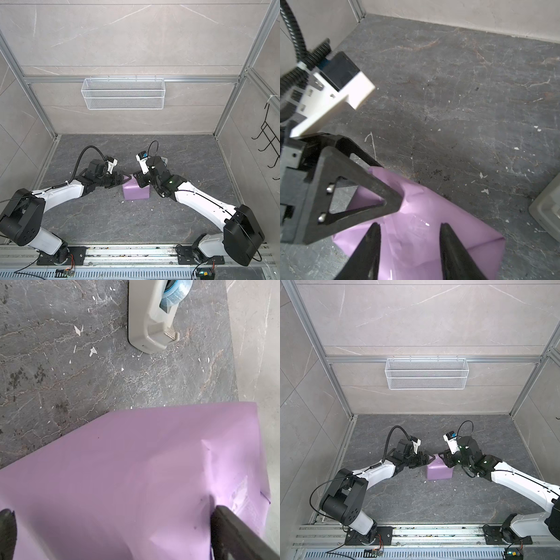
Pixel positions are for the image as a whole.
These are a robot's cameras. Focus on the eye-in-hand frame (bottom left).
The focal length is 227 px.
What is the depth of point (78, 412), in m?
0.21
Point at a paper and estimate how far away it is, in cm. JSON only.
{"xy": [123, 469], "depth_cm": 10.0}
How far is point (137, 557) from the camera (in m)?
0.07
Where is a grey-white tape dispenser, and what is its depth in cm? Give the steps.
Location: (158, 296)
Edge pixels: (128, 294), (186, 295)
Span in the image = sqrt((186 - 128)^2 + (295 - 294)^2) = 58 px
True span ≈ 6.6 cm
Distance from the camera = focal length * true span / span in the image = 227 * 6.6 / 58 = 25.8 cm
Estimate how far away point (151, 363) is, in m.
0.30
